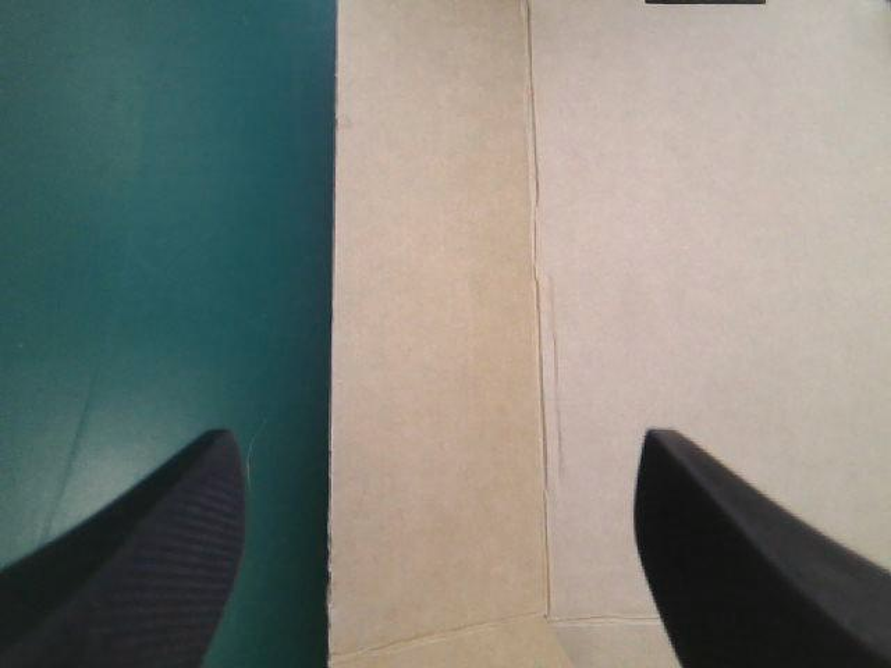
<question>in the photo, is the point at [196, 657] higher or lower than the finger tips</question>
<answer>Lower</answer>
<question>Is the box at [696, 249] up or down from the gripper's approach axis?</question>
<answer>down</answer>
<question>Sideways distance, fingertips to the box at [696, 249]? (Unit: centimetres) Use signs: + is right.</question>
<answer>12.0</answer>
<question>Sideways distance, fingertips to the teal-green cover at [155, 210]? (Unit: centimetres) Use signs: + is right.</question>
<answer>-12.8</answer>
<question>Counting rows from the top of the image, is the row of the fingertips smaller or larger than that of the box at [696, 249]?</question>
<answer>Larger</answer>
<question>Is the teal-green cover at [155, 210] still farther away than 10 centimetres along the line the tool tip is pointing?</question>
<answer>Yep</answer>
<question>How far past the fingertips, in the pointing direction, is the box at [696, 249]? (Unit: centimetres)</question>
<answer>20.7</answer>
